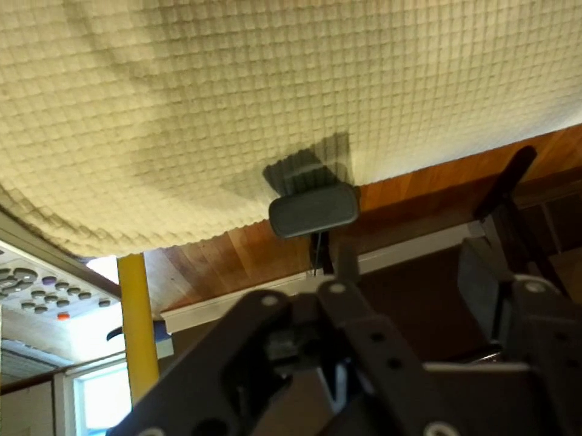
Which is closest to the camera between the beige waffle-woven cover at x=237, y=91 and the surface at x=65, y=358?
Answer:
The beige waffle-woven cover at x=237, y=91
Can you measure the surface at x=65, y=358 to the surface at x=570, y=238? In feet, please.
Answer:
9.7 feet
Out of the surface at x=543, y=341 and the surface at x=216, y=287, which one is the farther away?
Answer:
The surface at x=216, y=287
